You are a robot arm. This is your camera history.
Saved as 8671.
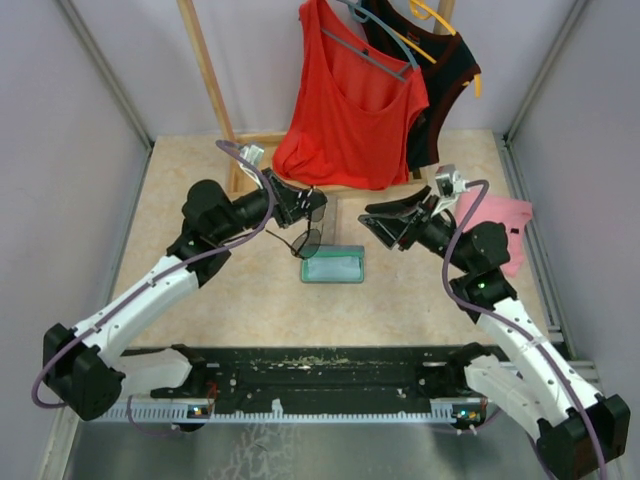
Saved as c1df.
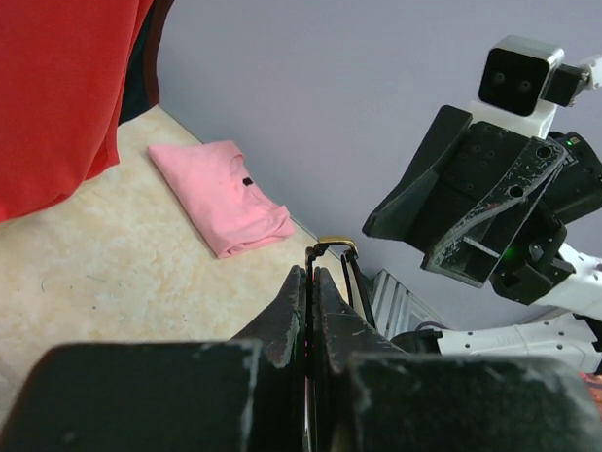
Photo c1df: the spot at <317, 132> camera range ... 75.5 centimetres
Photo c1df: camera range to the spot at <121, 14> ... 29.8 centimetres
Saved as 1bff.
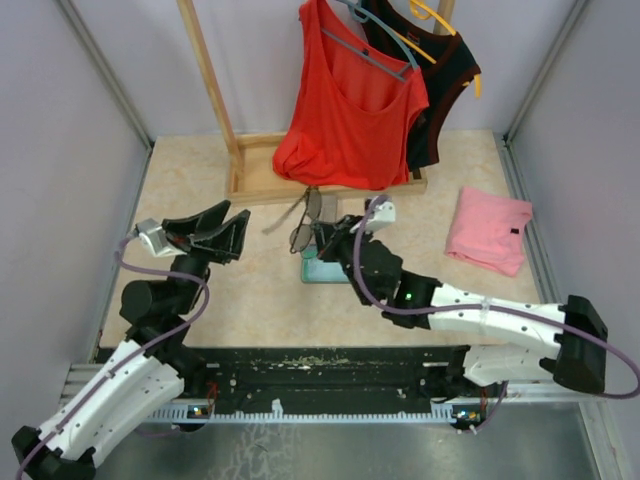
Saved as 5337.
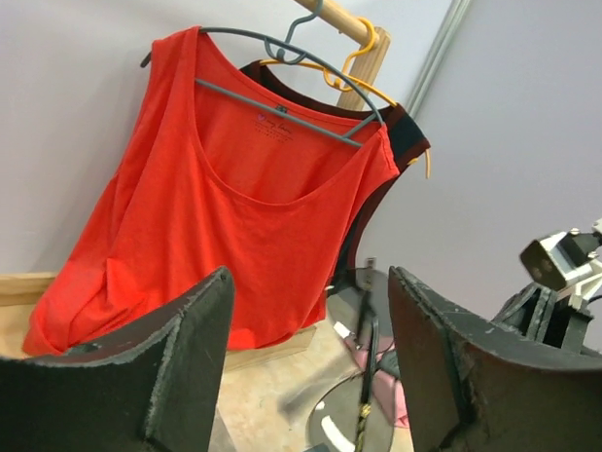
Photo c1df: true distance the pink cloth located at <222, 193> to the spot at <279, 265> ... 16.0 centimetres
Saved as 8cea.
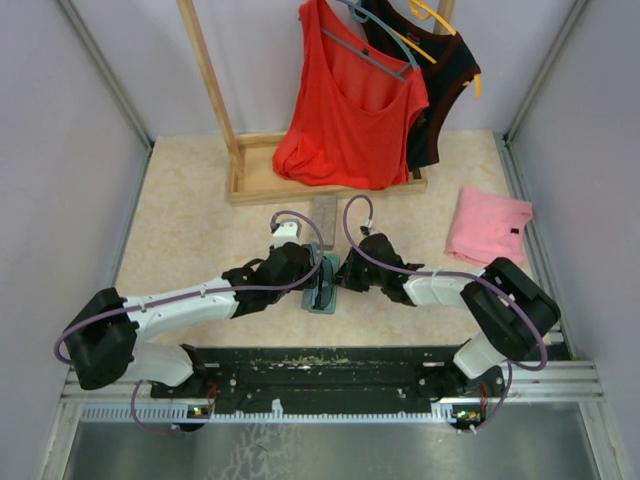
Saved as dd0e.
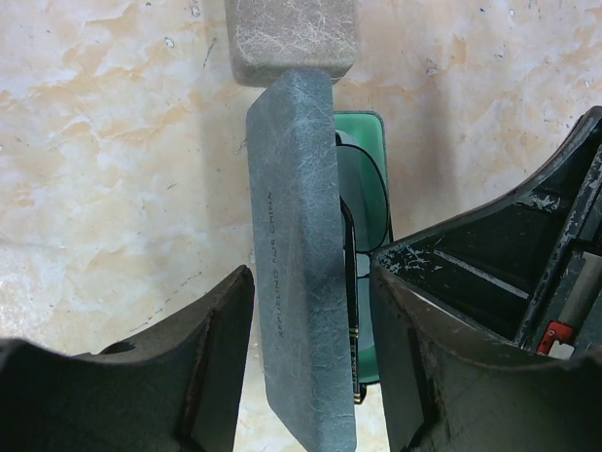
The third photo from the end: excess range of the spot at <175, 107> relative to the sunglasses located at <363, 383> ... 30.0 centimetres
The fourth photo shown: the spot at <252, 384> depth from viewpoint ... 60.7 centimetres
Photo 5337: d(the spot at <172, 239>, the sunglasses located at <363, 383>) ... 40.6 centimetres
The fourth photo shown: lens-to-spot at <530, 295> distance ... 24.8 centimetres
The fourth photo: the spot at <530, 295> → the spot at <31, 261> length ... 70.4 centimetres
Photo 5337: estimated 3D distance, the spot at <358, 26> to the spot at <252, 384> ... 58.0 centimetres
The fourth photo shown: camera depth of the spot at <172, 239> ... 56.5 centimetres
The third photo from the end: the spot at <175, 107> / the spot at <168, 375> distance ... 52.1 centimetres
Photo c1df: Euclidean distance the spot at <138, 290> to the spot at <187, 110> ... 47.8 centimetres
